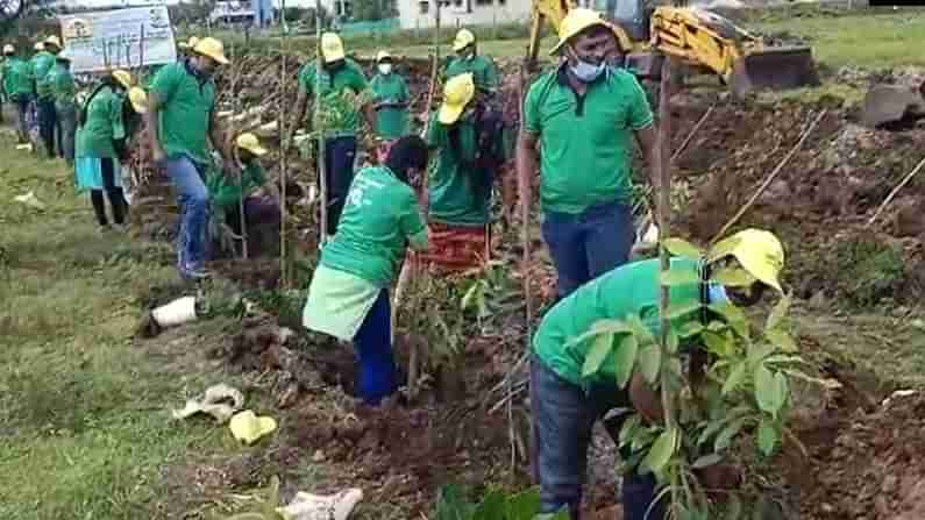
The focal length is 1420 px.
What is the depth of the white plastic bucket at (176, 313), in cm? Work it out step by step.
Endpoints: (151, 316), (196, 301)
Real span ≈ 27.6 cm
Apparent span = sqrt((196 - 151)^2 + (316 - 301)^2) = 47 px
Distance = focal length * real span / apparent span = 1420 * 27.6 / 47 = 833.9 cm
